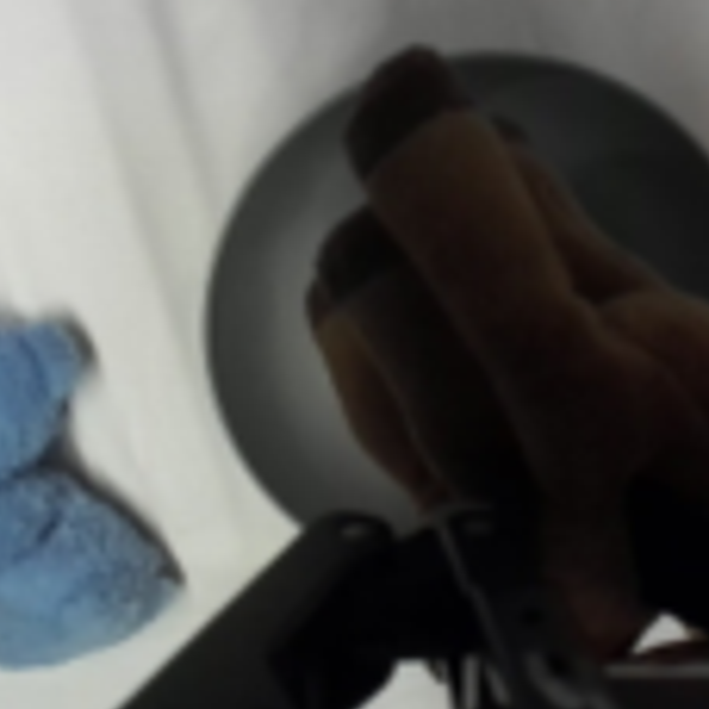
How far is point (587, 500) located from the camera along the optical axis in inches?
4.84

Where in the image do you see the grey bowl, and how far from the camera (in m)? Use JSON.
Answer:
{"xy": [276, 338], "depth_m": 0.265}

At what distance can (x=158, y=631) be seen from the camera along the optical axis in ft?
1.17

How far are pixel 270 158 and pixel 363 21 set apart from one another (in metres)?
0.08

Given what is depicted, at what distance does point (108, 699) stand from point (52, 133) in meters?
0.26

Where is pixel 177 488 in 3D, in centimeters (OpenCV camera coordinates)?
(-7.5, 5.8, 33.3)

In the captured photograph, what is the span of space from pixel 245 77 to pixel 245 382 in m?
0.11

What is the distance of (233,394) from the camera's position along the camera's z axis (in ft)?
0.84

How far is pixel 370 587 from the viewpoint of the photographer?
11.0 centimetres

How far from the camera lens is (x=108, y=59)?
284 millimetres

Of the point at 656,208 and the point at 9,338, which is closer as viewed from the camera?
the point at 656,208

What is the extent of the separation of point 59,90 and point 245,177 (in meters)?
0.07

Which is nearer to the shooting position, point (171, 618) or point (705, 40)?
point (705, 40)

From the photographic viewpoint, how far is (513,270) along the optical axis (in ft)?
0.40

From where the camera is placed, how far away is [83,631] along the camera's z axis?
308mm

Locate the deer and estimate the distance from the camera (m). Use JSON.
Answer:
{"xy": [556, 394], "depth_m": 0.121}

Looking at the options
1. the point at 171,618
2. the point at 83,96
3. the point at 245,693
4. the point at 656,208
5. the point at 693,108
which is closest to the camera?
the point at 245,693

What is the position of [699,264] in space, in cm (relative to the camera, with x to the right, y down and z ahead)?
(11.4, -3.0, 23.9)

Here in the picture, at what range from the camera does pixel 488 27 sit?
26.3 cm
